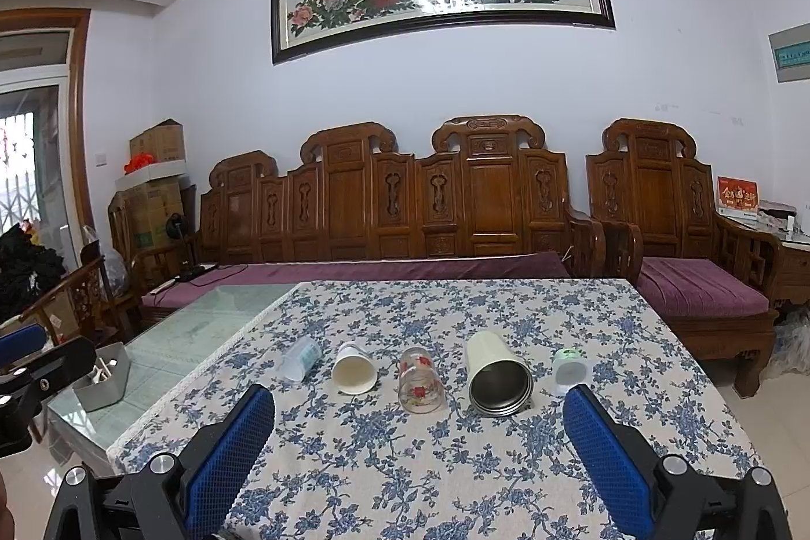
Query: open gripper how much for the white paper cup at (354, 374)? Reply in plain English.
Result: Probably around 7.2 centimeters.
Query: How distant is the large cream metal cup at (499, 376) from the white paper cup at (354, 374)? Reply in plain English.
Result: Around 22.6 centimeters.
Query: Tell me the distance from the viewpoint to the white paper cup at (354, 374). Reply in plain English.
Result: Close to 55.2 centimeters.
